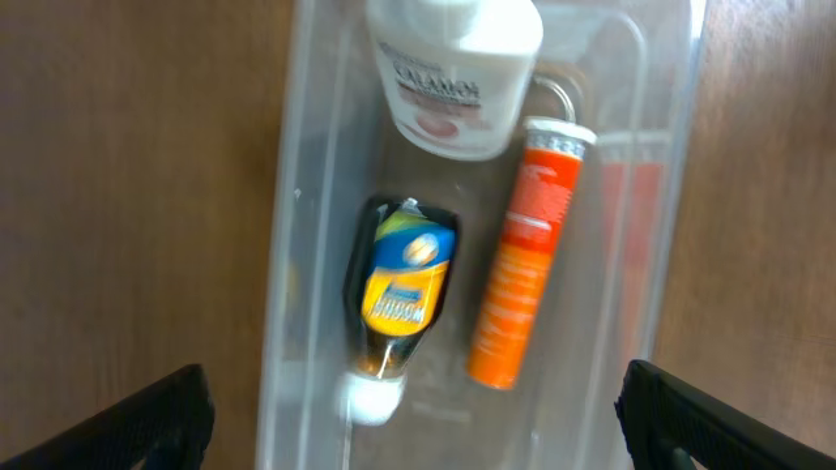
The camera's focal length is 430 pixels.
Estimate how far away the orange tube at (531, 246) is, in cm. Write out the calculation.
True size ≈ 13.6 cm
Edges: (497, 388), (562, 122)
Size in the image = sqrt((562 - 497)^2 + (388 - 122)^2) = 274 px
Distance = focal length * true size / size in the image = 430 * 13.6 / 274 = 21.3 cm
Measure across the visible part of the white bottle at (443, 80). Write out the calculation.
True size ≈ 5.9 cm
Edges: (382, 80), (528, 80)
Size in the image = 528 - 382 = 146 px
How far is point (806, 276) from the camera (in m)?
0.220
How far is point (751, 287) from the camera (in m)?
0.225
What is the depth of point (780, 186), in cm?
21.8
